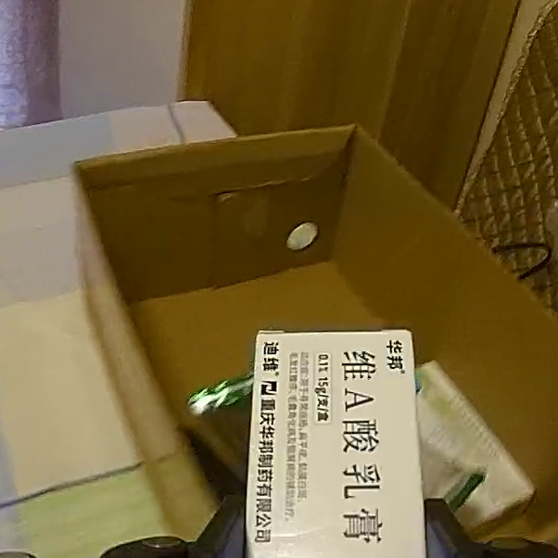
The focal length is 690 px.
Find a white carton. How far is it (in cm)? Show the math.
Location: (336, 478)
Edges: (246, 516), (424, 516)
Span in the image = 424 − 246 = 178 px
True span ≈ 3.6 cm
Distance = focal length × true span ÷ span in the image = 690 × 3.6 ÷ 178 = 14.0 cm
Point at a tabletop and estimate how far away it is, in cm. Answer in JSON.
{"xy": [2, 367], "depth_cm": 43.8}
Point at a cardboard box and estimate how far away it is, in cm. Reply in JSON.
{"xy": [206, 191], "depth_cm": 46.5}
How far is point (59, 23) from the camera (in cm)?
129.3
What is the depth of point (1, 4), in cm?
123.9
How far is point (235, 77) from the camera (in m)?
0.769
